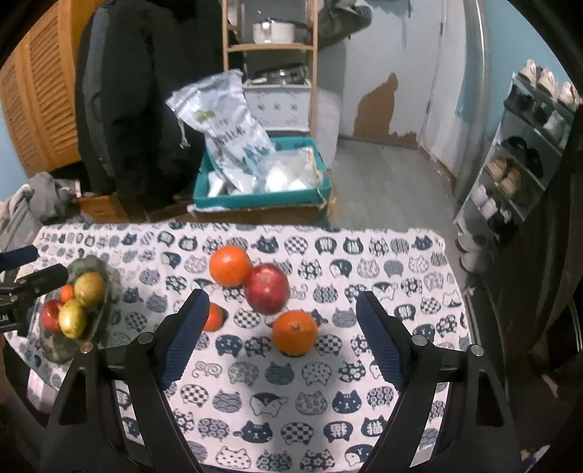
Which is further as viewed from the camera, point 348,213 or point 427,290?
point 348,213

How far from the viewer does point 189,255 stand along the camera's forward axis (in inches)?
15.45

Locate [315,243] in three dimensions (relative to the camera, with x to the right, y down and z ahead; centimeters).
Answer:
(6.1, 1.4, 40.0)

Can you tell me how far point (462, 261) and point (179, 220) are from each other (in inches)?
47.60

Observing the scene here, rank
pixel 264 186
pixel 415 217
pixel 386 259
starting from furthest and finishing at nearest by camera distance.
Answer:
pixel 415 217 > pixel 264 186 > pixel 386 259

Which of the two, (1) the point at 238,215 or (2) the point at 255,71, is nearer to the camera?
(1) the point at 238,215

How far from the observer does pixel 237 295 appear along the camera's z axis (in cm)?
35.5

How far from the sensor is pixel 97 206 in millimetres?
798

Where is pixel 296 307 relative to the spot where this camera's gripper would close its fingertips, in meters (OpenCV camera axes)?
(0.021, 0.078, 0.212)

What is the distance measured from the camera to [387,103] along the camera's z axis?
1289 millimetres

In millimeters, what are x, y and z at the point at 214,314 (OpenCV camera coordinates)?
(-95, 111, 293)

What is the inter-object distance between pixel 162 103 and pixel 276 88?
35.2 cm

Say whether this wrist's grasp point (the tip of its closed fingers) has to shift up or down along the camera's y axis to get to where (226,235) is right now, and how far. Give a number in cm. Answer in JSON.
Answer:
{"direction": "up", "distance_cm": 3.7}

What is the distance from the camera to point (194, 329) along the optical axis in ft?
0.30

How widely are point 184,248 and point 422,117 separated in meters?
1.83

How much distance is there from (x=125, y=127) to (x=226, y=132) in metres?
0.29

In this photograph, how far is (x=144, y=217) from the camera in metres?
0.94

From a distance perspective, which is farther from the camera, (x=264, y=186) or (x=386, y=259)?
(x=264, y=186)

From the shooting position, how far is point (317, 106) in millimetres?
941

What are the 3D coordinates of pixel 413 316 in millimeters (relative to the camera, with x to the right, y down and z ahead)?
(218, 134, 308)

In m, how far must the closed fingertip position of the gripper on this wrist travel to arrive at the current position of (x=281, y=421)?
0.22

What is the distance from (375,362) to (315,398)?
0.332 feet

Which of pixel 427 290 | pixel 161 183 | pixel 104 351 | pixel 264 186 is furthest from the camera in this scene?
pixel 161 183

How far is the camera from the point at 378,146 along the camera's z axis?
4.959 feet

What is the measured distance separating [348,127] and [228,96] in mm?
1214

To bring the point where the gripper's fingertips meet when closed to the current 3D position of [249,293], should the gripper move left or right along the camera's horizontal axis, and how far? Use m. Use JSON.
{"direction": "left", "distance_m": 0.047}

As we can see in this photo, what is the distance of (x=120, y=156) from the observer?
1.659ft
